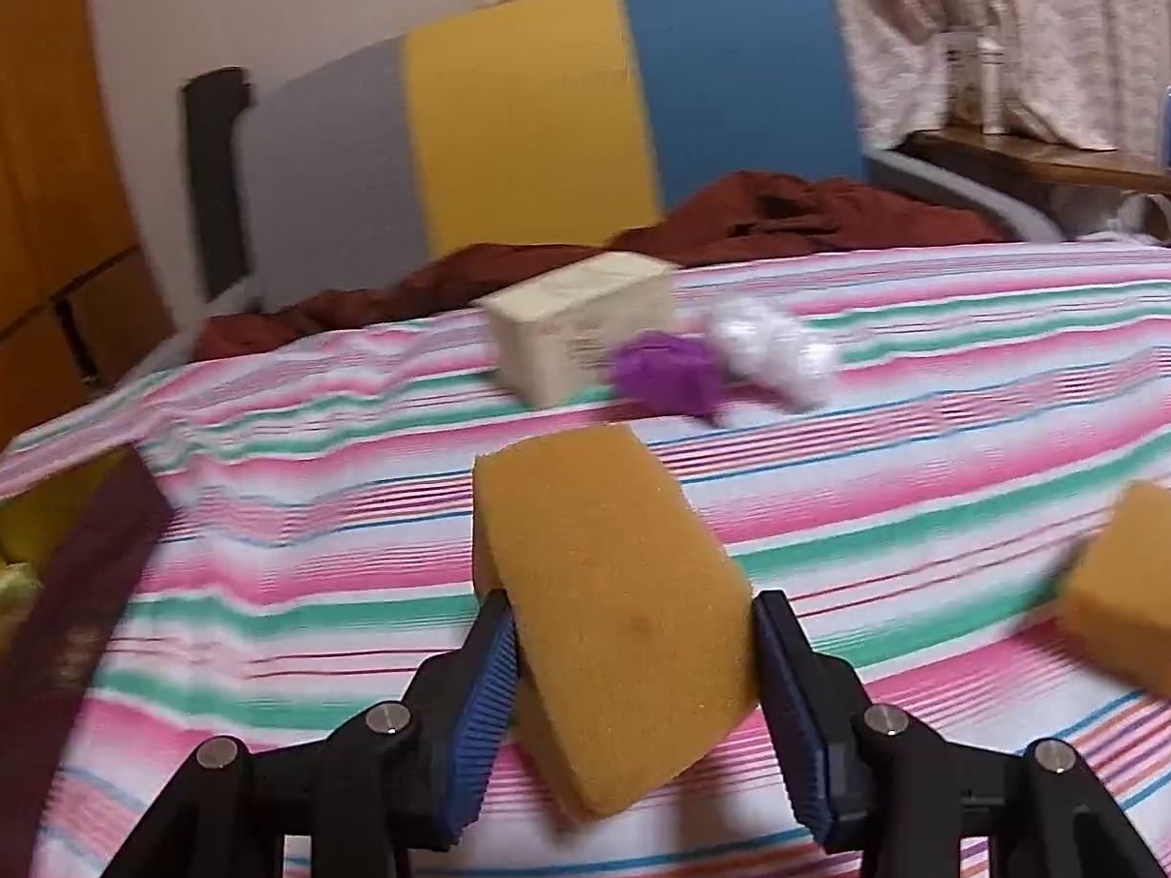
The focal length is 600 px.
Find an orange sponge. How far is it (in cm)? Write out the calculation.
Pixel: (634, 619)
Endpoints: (518, 641), (745, 577)
Span in pixels = √((745 − 518)² + (641 − 577)²) = 236 px
Physical span ≈ 4.6 cm
Depth = focal length × physical span / span in pixels = 600 × 4.6 / 236 = 11.7 cm
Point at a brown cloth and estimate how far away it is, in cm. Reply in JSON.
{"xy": [746, 213], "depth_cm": 58.5}
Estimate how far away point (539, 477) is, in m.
0.13
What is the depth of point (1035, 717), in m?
0.13
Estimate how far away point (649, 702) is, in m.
0.10
